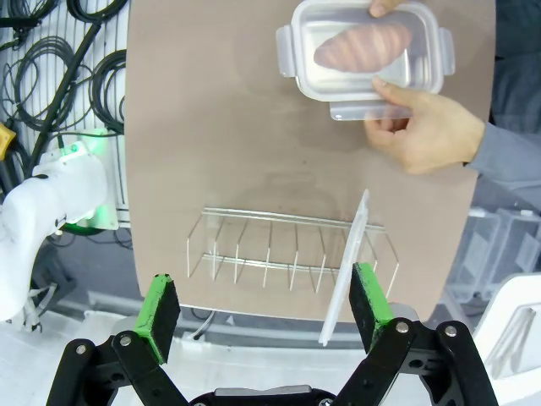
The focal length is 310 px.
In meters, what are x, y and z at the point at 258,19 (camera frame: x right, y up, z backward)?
(-0.024, 0.284, -0.401)

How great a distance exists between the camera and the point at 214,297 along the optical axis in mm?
562

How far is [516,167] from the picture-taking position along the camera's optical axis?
0.267m

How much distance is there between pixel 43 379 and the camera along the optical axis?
4.612 feet

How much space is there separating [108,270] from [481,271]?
228.5cm

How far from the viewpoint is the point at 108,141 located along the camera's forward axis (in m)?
0.603

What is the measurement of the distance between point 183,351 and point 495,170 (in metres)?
1.940

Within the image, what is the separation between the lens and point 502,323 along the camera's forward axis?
0.561m

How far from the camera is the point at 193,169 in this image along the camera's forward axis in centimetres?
48.6

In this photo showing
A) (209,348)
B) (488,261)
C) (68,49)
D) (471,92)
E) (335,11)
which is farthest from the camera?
(209,348)

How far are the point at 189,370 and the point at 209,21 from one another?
5.947 ft

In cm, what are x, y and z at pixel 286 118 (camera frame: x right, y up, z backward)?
(1.9, 13.5, -44.6)

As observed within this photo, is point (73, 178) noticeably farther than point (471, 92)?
Yes

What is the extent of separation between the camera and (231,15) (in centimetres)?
40.2

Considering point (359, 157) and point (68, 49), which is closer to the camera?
point (359, 157)

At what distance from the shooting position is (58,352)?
163.6 centimetres

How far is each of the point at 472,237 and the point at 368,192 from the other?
53.44 inches
